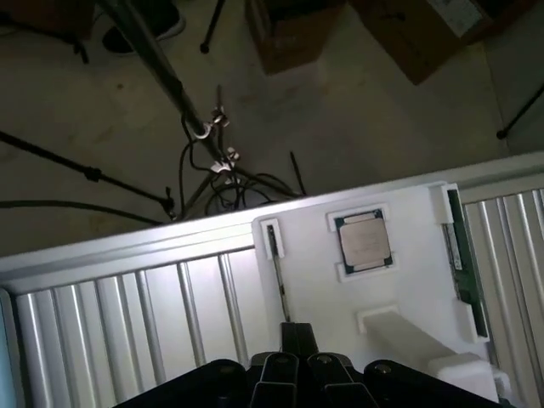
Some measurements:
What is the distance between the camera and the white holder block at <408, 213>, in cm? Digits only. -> 31.8
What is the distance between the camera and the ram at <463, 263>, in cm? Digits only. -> 30.0
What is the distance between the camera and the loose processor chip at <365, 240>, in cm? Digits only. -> 30.3
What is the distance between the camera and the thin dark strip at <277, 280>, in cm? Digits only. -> 29.5
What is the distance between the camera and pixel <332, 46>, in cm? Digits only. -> 122.4
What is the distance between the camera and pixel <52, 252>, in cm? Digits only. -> 31.0
